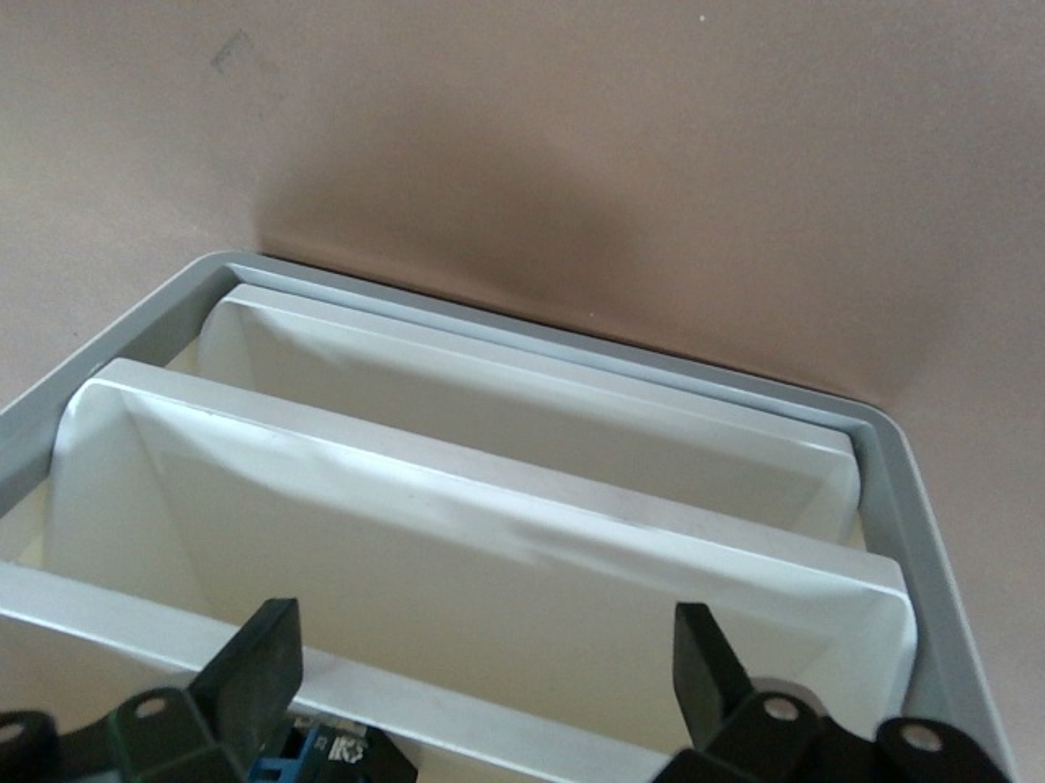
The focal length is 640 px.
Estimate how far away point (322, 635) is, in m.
0.266
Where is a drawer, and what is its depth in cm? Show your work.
Position in the image: (489, 537)
Endpoints: (52, 466), (904, 688)
Span in pixels = √((904 − 52)² + (688 − 466)²) = 880 px
Actual span ≈ 25.3 cm
Depth = focal length × actual span / span in pixels = 640 × 25.3 / 880 = 18.4 cm
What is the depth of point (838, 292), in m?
0.217
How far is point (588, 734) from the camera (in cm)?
14.9
